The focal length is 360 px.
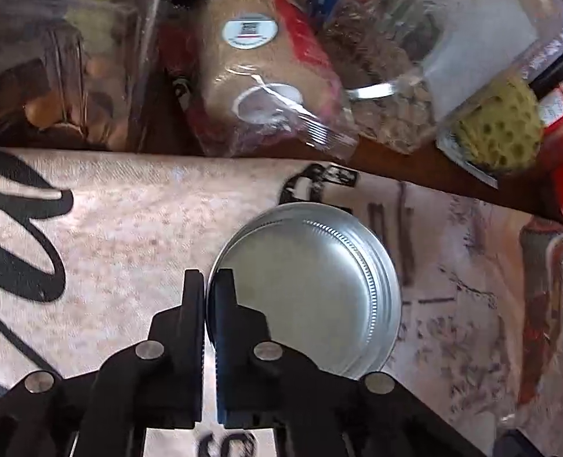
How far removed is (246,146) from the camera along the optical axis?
0.441ft

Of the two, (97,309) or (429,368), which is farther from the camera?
(429,368)

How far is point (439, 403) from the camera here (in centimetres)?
16.1

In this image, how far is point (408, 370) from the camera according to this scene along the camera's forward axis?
157 mm

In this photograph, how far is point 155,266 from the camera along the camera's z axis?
4.65 inches

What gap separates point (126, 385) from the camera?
65 millimetres

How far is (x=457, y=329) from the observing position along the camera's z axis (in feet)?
0.586

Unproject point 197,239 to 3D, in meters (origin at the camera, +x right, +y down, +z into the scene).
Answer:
(-0.031, 0.004, 0.128)

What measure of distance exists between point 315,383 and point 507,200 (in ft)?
0.810

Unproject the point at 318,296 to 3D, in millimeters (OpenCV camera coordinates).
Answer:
(15, 26, 135)

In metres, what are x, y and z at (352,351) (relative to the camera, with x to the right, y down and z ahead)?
(0.029, 0.049, 0.134)

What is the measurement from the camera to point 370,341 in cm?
13.5

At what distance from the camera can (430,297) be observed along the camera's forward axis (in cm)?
17.5

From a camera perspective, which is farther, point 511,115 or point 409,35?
point 511,115

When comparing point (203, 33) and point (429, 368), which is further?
point (429, 368)

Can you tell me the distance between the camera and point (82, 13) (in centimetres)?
5.8

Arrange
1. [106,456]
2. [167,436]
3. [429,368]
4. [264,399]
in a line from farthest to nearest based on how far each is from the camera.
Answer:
[429,368], [167,436], [264,399], [106,456]

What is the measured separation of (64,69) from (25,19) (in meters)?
0.021

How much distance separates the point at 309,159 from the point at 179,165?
0.226ft

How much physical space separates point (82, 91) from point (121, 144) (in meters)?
0.022

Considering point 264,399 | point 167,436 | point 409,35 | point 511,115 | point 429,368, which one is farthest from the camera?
point 511,115

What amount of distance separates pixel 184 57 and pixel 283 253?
90 mm

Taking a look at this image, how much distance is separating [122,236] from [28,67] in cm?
6.7
